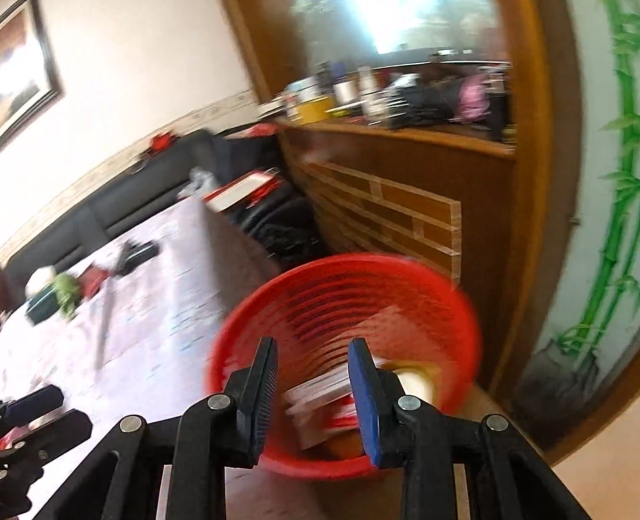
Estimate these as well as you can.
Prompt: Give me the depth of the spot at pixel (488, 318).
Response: 480 mm.

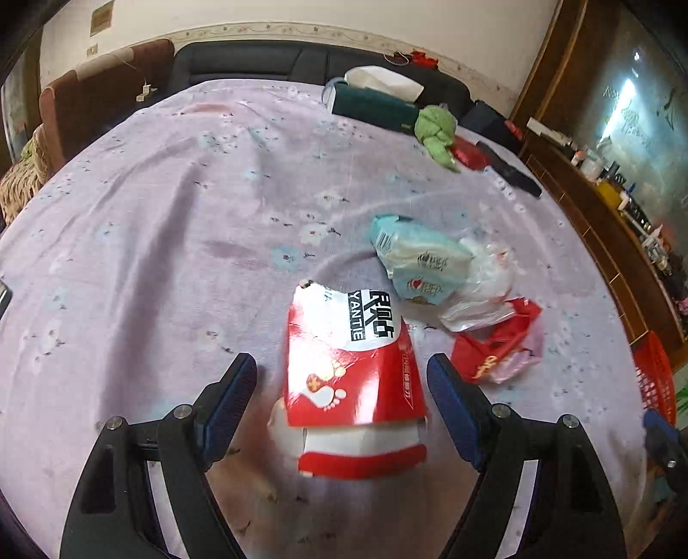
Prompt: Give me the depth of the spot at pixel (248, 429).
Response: 105 mm.

